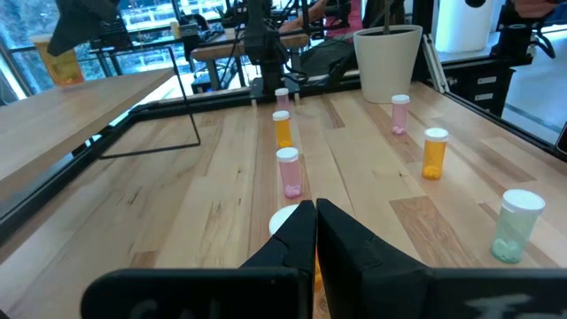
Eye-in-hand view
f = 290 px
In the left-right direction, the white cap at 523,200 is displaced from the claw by 0.18 metres to the right.
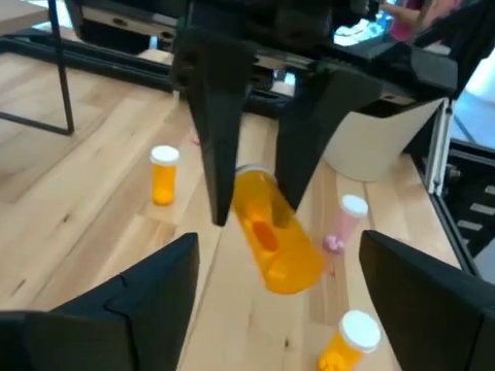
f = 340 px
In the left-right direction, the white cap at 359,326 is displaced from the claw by 0.06 metres to the right.
